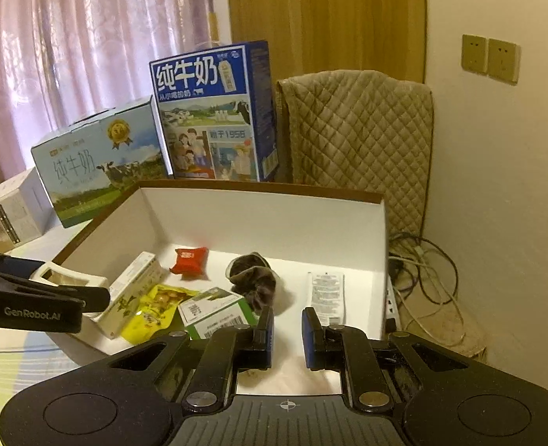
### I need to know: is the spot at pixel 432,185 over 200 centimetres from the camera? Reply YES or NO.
NO

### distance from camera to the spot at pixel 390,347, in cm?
8.0 centimetres

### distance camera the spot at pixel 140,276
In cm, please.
35.0 centimetres

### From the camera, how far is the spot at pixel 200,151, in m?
0.575 metres

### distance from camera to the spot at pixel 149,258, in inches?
14.5 inches

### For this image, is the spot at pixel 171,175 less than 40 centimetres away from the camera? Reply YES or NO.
NO

